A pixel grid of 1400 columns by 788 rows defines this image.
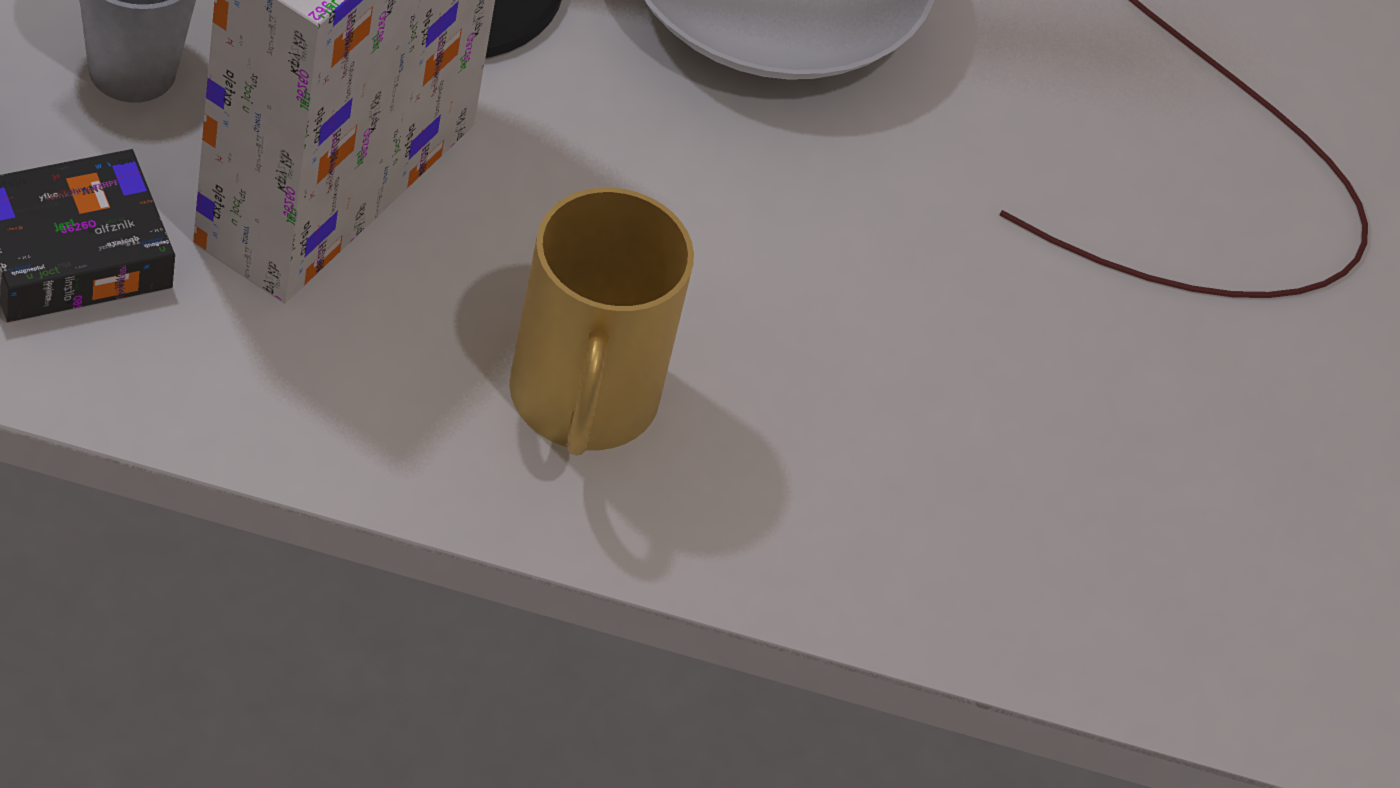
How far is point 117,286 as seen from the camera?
2.06 m

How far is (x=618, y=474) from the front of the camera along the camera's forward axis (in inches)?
80.92

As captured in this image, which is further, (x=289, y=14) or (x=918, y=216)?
(x=918, y=216)

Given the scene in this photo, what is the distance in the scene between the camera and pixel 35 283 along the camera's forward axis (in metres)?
2.04

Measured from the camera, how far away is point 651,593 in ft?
6.61

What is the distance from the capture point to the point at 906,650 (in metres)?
2.02

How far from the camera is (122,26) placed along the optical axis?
6.876 ft

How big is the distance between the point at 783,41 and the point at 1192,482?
0.35m

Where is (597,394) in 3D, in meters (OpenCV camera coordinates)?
(-0.050, 0.000, 1.977)

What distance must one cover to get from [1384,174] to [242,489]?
26.62 inches

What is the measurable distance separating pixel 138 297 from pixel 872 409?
381 millimetres

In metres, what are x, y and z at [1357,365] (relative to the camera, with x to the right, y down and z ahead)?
(0.351, -0.015, 2.175)

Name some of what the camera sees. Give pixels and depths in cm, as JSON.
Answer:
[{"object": "mug", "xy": [587, 345], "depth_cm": 198.0}]

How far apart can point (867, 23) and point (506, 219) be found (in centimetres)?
25.2

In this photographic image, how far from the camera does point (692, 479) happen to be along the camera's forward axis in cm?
206.1

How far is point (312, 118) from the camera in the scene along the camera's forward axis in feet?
6.49

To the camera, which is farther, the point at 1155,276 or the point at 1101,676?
the point at 1155,276

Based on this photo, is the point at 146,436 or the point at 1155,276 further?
the point at 1155,276
